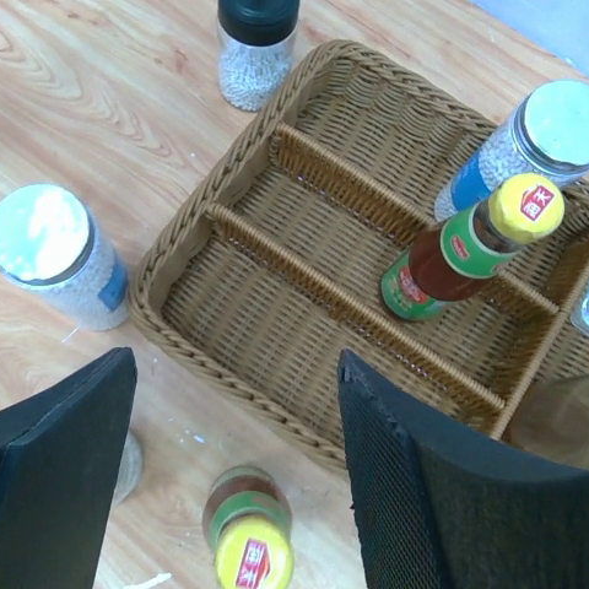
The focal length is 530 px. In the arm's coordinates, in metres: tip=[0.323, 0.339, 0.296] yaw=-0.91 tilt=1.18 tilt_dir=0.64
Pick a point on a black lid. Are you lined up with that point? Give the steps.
Black lid: at (258, 23)
Spot straight below the gripper: (229, 423)
Gap right in the picture ≈ 0.016 m
Gap up in the picture ≈ 0.274 m
Picture right, in the arm's axes = (cos(yaw), sin(yaw)) = (cos(-0.91), sin(-0.91)) = (0.614, -0.790)
Picture up, in the arm's axes = (-sin(yaw), cos(yaw)) = (0.790, 0.614)
Move = gap right × picture right + gap up × picture up = 0.016 × (0.614, -0.790) + 0.274 × (0.790, 0.614) = (0.226, 0.156) m
Goal = tip + move = (0.323, 0.339) + (0.226, 0.156) = (0.549, 0.495) m
Length of the move = √(0.226² + 0.156²) = 0.275 m
Lined up (within 0.02 m)? 0.275 ≥ 0.02, so no
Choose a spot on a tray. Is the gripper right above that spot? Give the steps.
Tray: at (254, 288)
Spot straight below the gripper: (229, 423)
Gap right in the picture ≈ 0.019 m
Gap up in the picture ≈ 0.106 m
Picture right, in the arm's axes = (cos(yaw), sin(yaw)) = (cos(-0.91), sin(-0.91)) = (0.614, -0.790)
Picture up, in the arm's axes = (-sin(yaw), cos(yaw)) = (0.790, 0.614)
Move = gap right × picture right + gap up × picture up = 0.019 × (0.614, -0.790) + 0.106 × (0.790, 0.614) = (0.095, 0.050) m
Goal = tip + move = (0.323, 0.339) + (0.095, 0.050) = (0.418, 0.389) m
Length of the move = √(0.095² + 0.050²) = 0.107 m
Lined up (within 0.02 m)? 0.107 ≥ 0.02, so no
